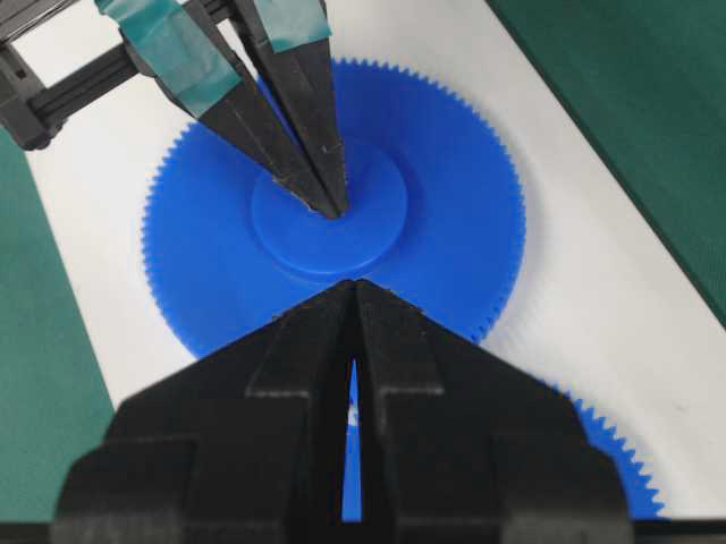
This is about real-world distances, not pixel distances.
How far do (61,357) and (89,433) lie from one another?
0.118ft

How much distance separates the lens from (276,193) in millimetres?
314

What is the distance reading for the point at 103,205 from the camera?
0.33 metres

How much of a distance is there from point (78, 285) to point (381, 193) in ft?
0.44

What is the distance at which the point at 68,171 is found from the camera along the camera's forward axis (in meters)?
0.34

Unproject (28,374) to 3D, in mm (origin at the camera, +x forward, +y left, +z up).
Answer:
(306, 137, -38)

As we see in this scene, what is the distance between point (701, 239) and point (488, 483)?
0.27m

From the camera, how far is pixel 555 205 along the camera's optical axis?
307 millimetres

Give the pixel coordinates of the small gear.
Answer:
(618, 455)

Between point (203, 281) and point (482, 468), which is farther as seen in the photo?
point (203, 281)

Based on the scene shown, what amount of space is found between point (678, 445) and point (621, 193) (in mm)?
104

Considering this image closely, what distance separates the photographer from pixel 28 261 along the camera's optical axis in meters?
0.33

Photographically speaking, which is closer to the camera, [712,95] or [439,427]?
[439,427]

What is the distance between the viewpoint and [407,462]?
0.247 ft

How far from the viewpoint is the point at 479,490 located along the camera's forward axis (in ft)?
0.23

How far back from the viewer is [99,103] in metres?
0.35

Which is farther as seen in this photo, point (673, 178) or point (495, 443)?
point (673, 178)

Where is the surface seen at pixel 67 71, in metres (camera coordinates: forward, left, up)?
(0.362, 0.143, 0.104)
